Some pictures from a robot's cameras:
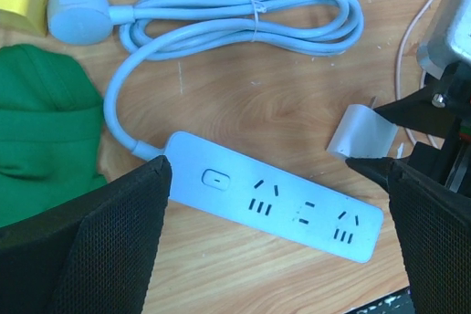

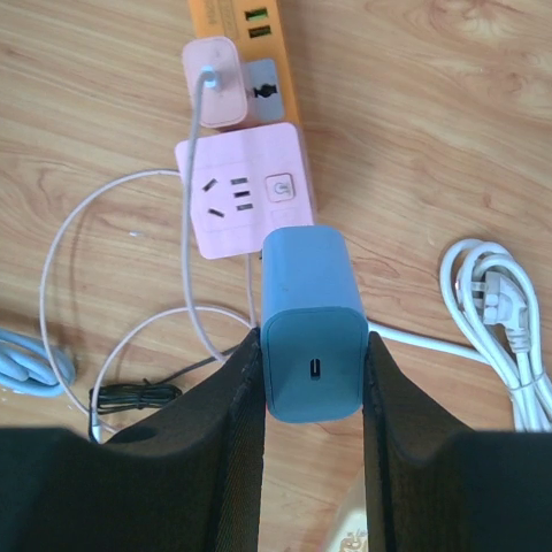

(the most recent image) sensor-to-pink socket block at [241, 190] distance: 0.239 m
